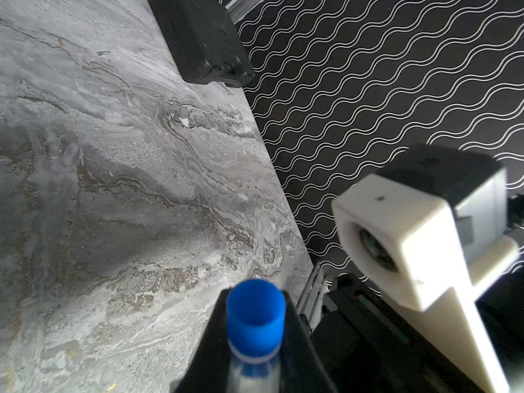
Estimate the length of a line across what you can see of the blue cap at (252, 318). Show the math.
Real size: about 1.5 cm
Endpoints: (227, 318), (284, 318)
Size in pixels = 284 - 227 = 57 px
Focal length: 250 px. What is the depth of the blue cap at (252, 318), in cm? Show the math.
Depth = focal length * real size / size in pixels = 250 * 1.5 / 57 = 6.6 cm
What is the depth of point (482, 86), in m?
0.499
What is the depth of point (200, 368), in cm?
6.3
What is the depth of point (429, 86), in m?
0.541
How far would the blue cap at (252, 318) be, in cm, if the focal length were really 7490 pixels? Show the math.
Depth = focal length * real size / size in pixels = 7490 * 1.5 / 57 = 197.1 cm
